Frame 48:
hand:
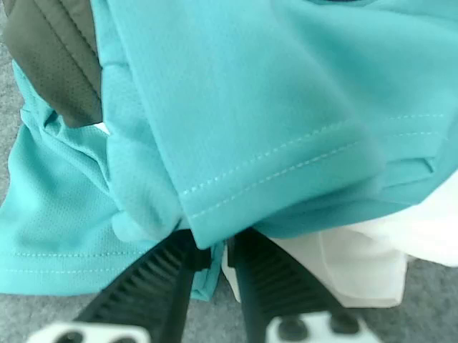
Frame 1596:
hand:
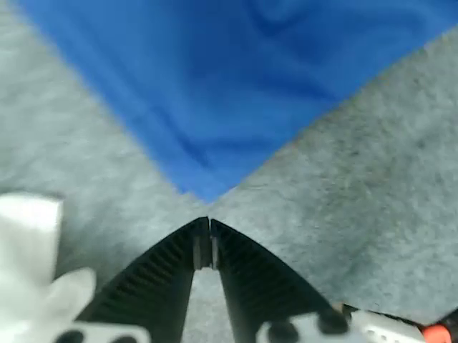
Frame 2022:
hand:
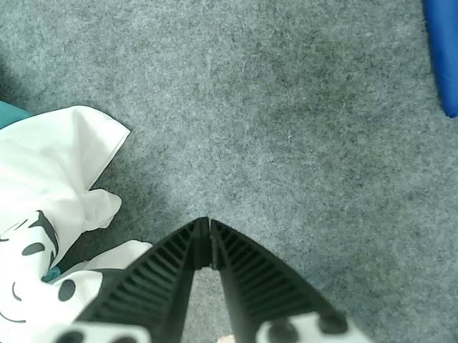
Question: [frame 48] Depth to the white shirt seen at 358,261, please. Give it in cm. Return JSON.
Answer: {"result_cm": 13.3}

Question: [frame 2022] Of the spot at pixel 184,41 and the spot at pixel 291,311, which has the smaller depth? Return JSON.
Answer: {"result": "spot at pixel 291,311"}

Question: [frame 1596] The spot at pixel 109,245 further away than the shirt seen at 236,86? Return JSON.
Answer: {"result": true}

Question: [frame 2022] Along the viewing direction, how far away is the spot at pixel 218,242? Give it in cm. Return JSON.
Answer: {"result_cm": 11.6}

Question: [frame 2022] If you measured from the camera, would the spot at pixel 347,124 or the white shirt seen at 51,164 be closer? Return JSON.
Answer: {"result": "white shirt seen at 51,164"}

